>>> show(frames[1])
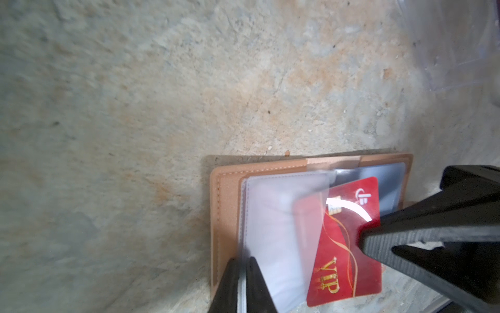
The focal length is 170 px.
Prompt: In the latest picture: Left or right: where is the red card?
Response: right

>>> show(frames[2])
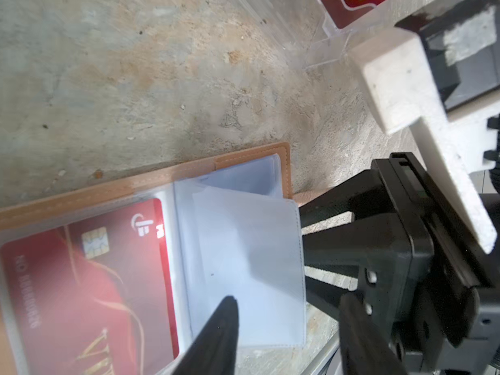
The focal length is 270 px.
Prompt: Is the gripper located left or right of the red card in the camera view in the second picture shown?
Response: right

